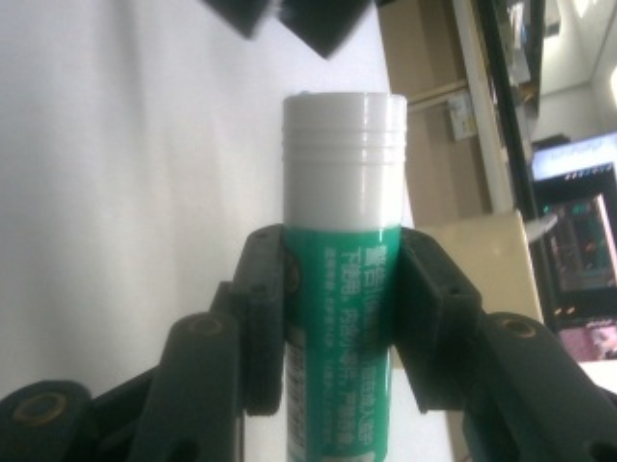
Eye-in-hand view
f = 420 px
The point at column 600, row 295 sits 1.51 meters from the camera.
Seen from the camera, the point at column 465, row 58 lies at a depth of 1.60 meters.
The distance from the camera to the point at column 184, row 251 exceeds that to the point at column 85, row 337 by 0.04 meters.
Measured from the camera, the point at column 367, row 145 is 0.08 meters away.
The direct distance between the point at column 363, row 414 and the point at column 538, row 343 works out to 0.04 meters.
